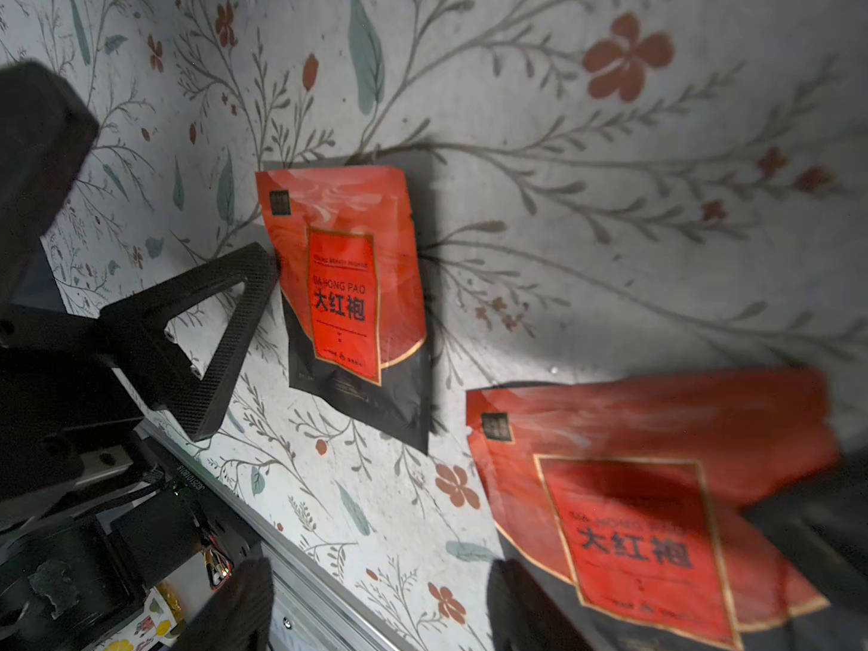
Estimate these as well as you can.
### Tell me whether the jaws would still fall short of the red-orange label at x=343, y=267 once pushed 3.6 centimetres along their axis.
Yes

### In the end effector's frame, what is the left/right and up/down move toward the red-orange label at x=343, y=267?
Left 1.5 centimetres, then up 5.0 centimetres

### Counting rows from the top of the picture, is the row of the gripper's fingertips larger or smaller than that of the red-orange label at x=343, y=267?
Larger

